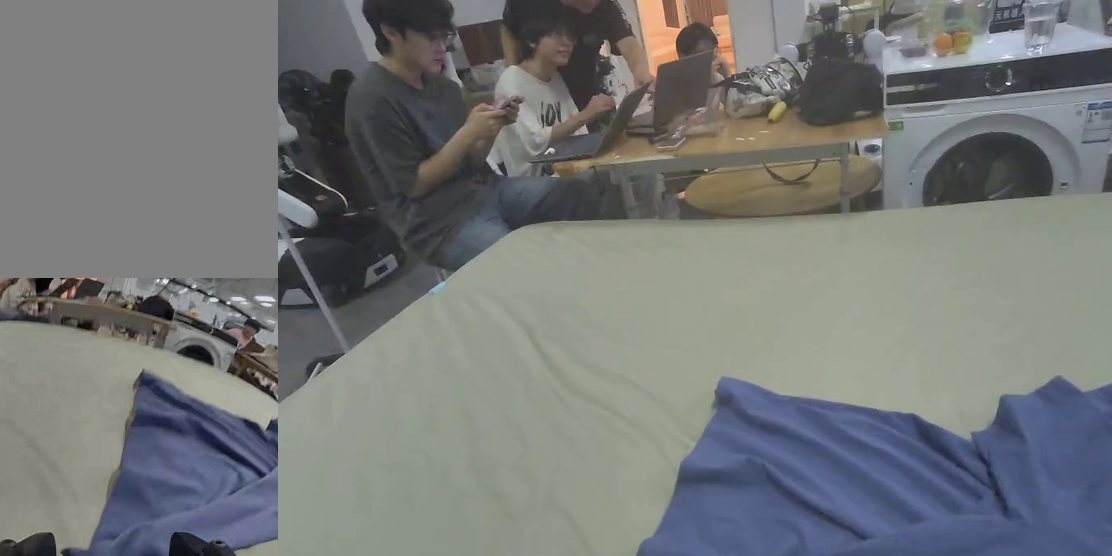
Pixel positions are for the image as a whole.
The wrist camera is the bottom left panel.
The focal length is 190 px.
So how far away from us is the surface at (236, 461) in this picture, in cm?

Close to 26.7 cm.

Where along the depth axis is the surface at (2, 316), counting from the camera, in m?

The depth is 1.044 m.

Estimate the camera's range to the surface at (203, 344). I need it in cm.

Its depth is about 138.3 cm.

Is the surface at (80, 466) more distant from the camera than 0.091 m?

yes

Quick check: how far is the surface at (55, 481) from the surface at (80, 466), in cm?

Just about 3.1 cm.

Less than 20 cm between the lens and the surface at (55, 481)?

yes

